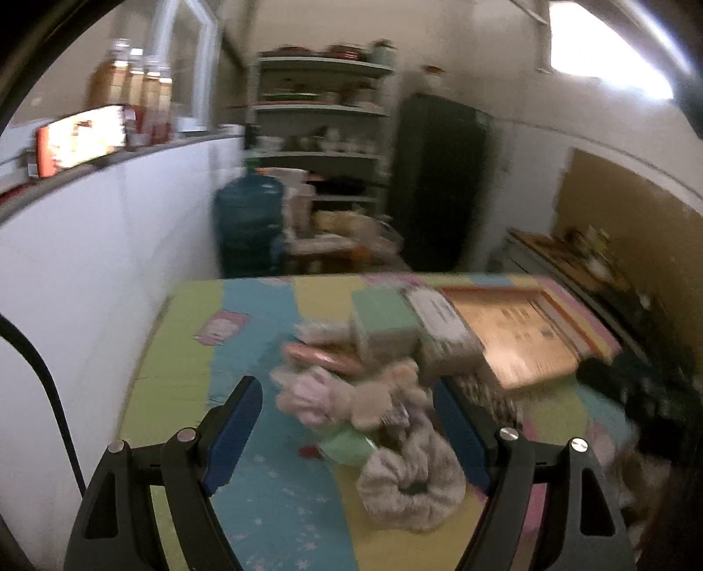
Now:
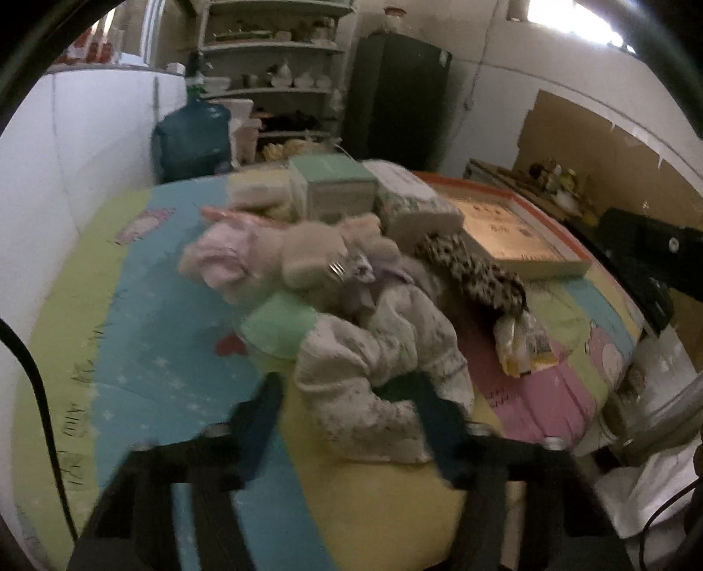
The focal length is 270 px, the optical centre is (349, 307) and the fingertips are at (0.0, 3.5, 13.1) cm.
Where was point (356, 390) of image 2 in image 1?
[390, 492]
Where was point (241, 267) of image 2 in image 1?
[324, 414]
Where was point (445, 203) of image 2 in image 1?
[471, 342]
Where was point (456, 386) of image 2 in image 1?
[452, 487]
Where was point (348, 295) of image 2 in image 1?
[391, 431]
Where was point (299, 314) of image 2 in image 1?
[360, 444]
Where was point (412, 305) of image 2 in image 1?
[430, 442]
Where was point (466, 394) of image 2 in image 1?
[458, 492]
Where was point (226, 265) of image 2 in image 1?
[315, 412]
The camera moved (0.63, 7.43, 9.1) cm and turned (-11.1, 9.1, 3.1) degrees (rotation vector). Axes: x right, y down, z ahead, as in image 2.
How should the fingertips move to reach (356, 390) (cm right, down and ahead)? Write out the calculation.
Same point in image 1: (390, 492)
Lens distortion: too large to triangulate
Depth: about 12.1 cm
Right of the camera: about 0.3 cm
Down from the camera: about 3.9 cm
From the fingertips = (right, down, depth) - fingertips = (0.3, 3.9, 12.1) - (0.0, 3.5, 13.1) = (0.3, 0.4, -1.0) cm
Would closing now pinch that exact spot? yes
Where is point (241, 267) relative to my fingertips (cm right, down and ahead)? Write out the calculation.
Same point in image 1: (324, 414)
Lens distortion: too large to triangulate
Depth: about 14.1 cm
Right of the camera: about -6.0 cm
Down from the camera: about -2.2 cm
From the fingertips = (right, down, depth) - fingertips = (-6.0, -2.2, 14.1) - (0.0, 3.5, 13.1) = (-6.0, -5.7, 1.0) cm
Would closing now pinch that exact spot? no
